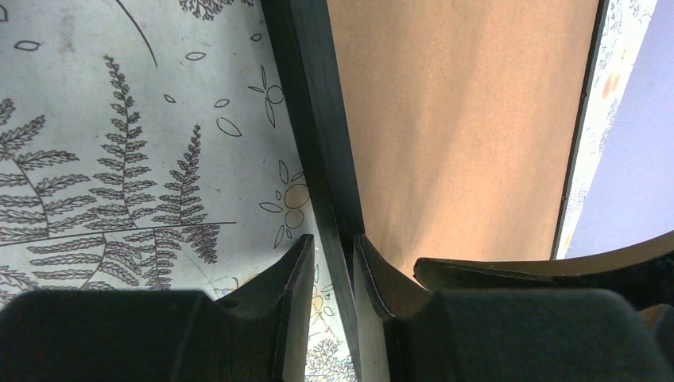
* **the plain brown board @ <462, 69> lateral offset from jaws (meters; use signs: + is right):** 0.069
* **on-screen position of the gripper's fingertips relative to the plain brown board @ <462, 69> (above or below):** below
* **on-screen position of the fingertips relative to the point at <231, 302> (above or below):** above
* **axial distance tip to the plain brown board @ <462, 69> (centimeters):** 9.0
